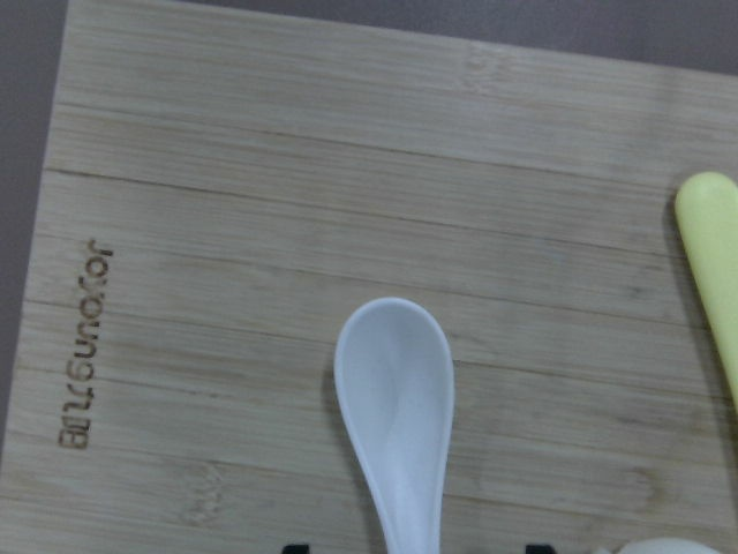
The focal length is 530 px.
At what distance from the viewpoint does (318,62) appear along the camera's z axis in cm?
18.2

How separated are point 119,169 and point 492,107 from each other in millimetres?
129

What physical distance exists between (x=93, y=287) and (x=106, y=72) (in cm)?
7.4

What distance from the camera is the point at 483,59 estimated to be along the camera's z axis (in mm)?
182

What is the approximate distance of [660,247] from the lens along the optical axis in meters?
0.18

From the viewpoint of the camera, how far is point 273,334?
0.593 ft

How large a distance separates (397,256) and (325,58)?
2.83 inches

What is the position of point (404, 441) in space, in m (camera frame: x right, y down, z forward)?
(0.011, 0.053, 0.170)

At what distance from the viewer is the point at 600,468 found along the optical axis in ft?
0.59

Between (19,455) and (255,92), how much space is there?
14.7cm

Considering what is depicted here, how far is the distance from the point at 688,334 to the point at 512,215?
0.235 feet

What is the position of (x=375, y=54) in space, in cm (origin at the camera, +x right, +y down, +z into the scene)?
(0.2, -7.5, 18.2)

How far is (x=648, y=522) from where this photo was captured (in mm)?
179

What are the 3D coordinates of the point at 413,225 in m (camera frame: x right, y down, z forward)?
(0.015, -0.017, 0.181)

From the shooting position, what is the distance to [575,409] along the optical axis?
18.0 centimetres

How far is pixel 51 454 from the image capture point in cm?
18.1

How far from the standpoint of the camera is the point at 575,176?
181 millimetres
